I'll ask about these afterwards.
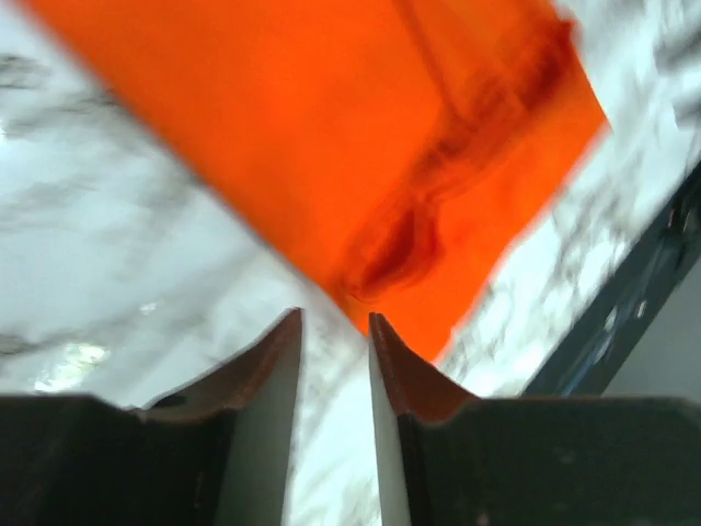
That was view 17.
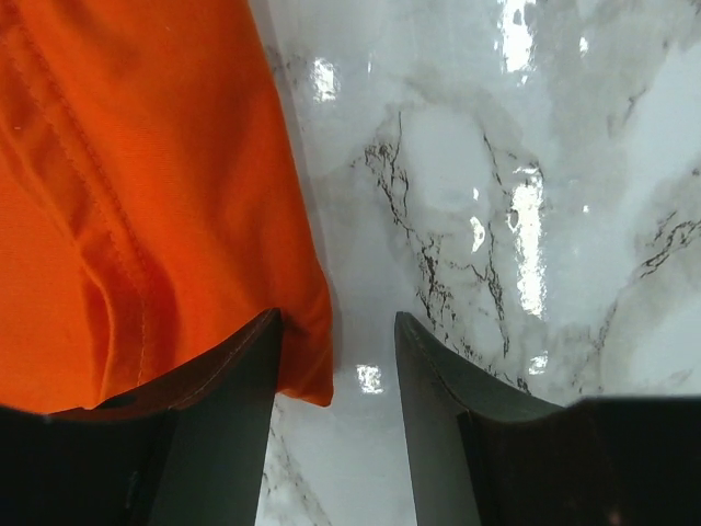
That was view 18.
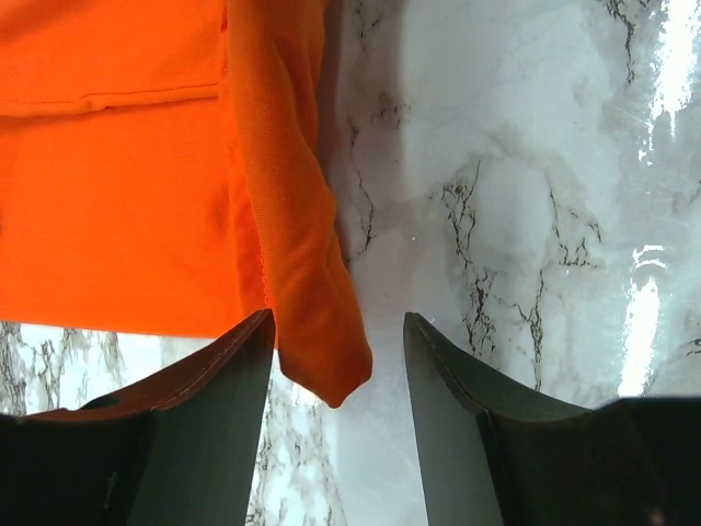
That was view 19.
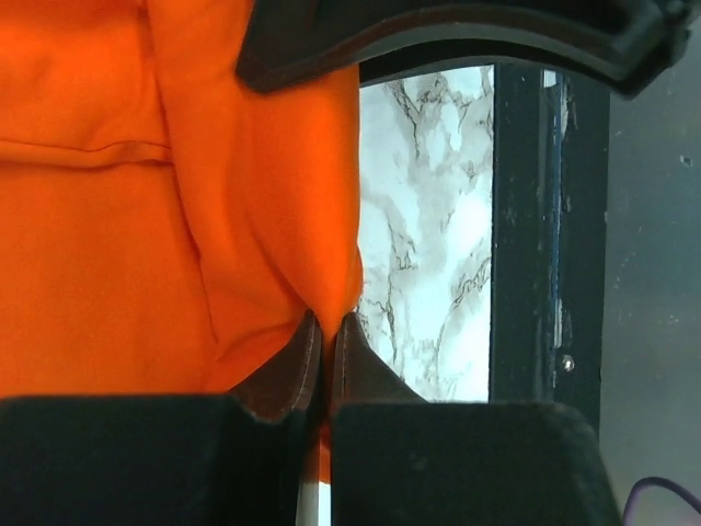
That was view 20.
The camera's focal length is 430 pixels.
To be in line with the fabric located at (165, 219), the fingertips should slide 3 inches to the left.
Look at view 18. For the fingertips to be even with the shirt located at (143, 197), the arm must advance 1 inch.
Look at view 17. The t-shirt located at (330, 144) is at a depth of 7 inches.
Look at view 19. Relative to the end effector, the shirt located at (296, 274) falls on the left.
